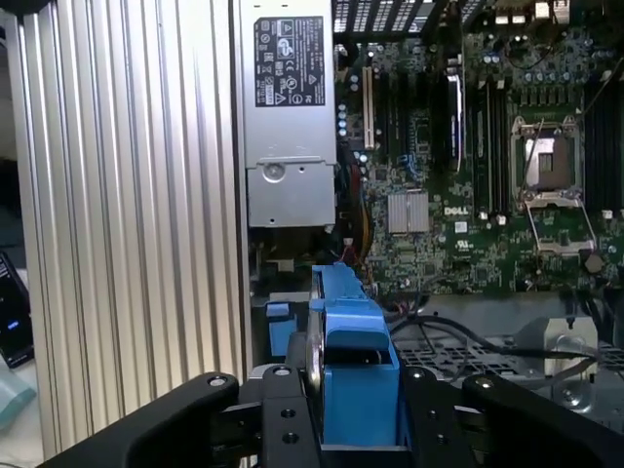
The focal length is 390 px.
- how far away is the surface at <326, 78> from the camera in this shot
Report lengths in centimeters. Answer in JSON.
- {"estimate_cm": 27.5}
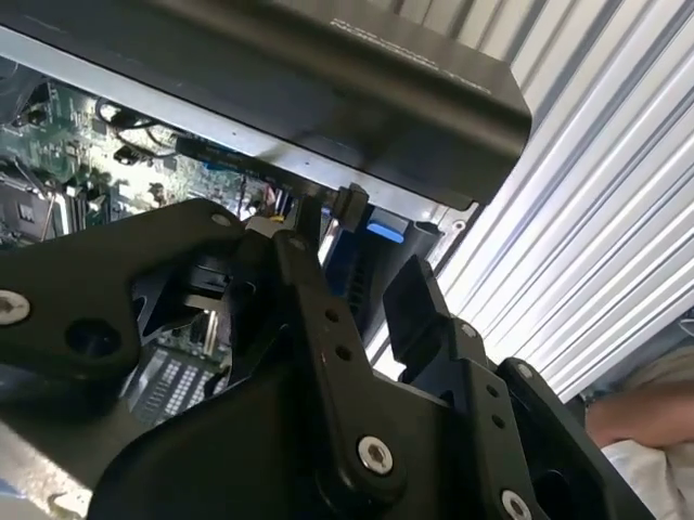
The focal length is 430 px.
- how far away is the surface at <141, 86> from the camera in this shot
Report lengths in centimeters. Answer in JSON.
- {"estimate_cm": 14.9}
